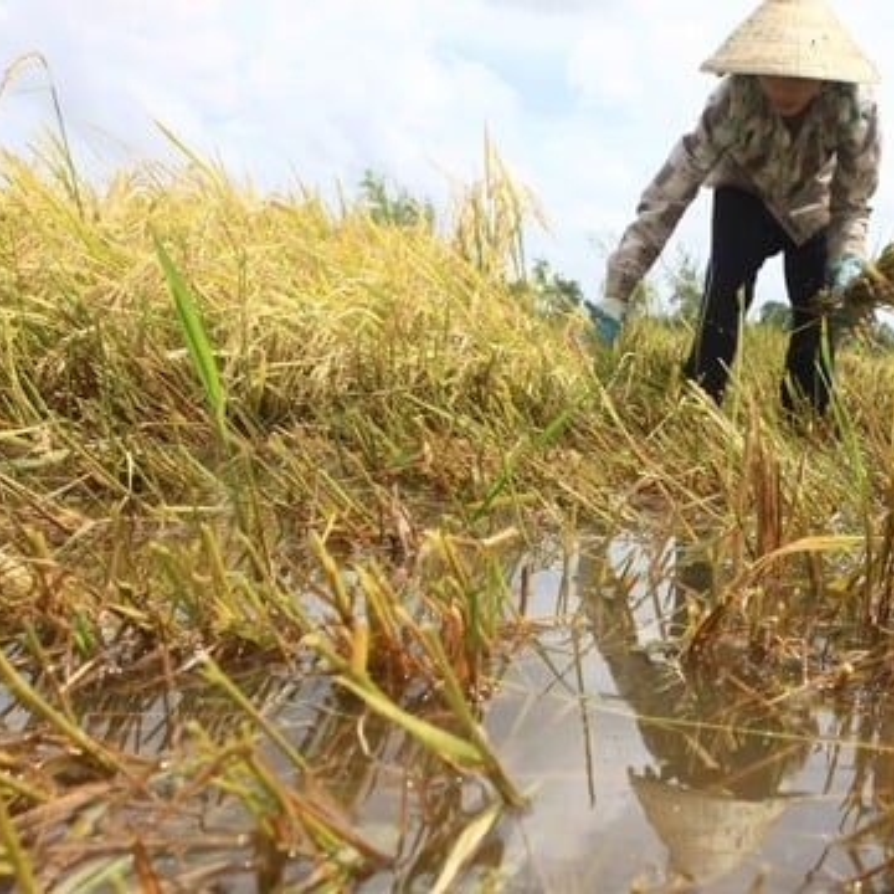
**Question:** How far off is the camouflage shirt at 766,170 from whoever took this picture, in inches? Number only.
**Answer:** 154.9

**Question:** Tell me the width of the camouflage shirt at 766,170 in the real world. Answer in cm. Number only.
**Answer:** 44.7

